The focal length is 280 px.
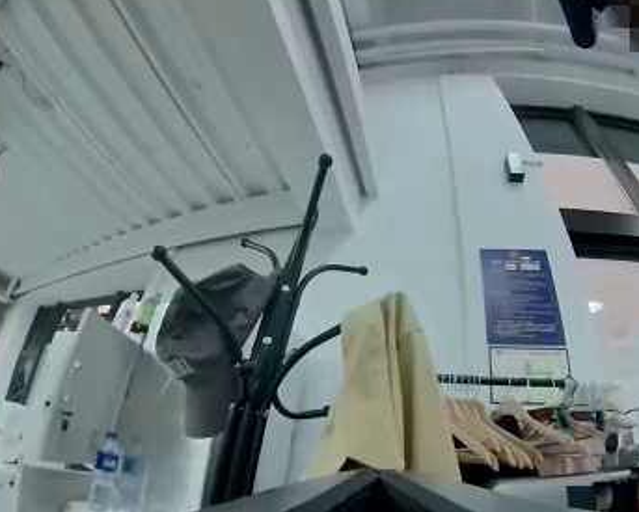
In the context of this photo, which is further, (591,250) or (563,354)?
(591,250)

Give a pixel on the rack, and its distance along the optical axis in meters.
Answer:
(258, 401), 0.352 meters

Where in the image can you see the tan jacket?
(384,390)

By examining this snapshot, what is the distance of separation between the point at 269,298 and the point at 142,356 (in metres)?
0.673

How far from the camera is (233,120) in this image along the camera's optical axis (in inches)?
57.42

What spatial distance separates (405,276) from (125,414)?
1.163 metres

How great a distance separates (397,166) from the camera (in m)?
1.751

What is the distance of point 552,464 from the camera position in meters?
0.367

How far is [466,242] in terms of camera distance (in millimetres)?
1189

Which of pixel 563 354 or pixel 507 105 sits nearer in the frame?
pixel 563 354

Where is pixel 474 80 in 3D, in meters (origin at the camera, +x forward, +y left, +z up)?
(2.410, -1.385, 1.786)

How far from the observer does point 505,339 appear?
84.1cm

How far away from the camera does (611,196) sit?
1.493 m

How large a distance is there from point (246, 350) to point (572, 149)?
10.049 feet

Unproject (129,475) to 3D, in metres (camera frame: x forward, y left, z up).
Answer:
(0.576, 0.571, -0.564)

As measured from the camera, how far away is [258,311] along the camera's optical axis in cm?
44.3

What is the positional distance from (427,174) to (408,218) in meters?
0.394

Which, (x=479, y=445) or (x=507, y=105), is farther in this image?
(x=507, y=105)

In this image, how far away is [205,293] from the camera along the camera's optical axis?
42.9 cm
